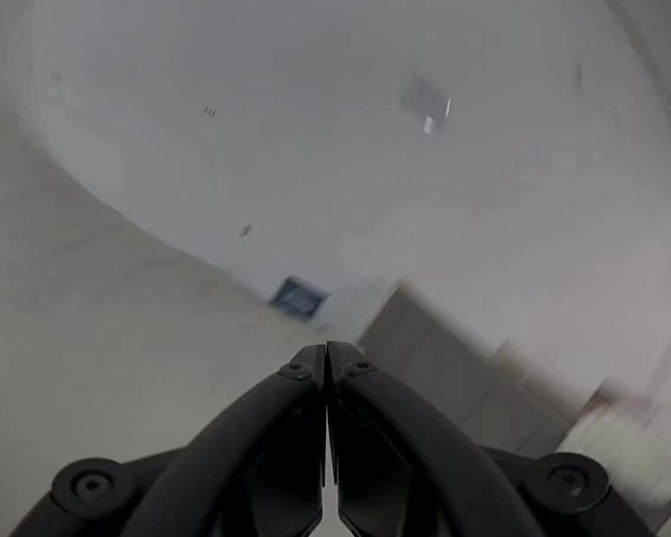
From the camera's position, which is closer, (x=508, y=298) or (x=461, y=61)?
(x=461, y=61)

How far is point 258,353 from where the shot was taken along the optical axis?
2.686 feet

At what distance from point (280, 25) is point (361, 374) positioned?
1272 millimetres

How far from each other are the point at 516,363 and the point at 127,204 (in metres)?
2.031

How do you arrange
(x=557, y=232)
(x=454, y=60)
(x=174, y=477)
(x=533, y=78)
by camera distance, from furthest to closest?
1. (x=557, y=232)
2. (x=533, y=78)
3. (x=454, y=60)
4. (x=174, y=477)

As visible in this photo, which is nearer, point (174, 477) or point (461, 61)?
point (174, 477)

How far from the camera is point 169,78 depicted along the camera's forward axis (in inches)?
37.23

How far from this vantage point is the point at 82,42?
81.0 centimetres

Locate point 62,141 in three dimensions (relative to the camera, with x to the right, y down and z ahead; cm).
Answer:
(-101.6, -41.2, 90.3)

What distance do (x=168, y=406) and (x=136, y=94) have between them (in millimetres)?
1042

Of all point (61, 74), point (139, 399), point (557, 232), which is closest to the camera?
point (139, 399)

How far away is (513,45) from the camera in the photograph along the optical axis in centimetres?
118.6

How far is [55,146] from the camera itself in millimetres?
900

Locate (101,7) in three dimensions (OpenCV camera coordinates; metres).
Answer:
(-0.907, -0.928, 0.784)

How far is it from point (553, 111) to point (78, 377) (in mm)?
1977

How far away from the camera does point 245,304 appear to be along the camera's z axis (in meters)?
1.053

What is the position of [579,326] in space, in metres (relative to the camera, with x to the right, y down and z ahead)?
(1.558, 0.451, 1.797)

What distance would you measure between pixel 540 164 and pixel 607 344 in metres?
1.642

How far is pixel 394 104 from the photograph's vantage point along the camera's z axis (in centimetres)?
115.4

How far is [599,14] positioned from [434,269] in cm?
199.0

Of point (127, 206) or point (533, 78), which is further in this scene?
point (533, 78)

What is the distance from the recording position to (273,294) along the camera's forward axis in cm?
125.1

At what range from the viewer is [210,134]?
1039mm
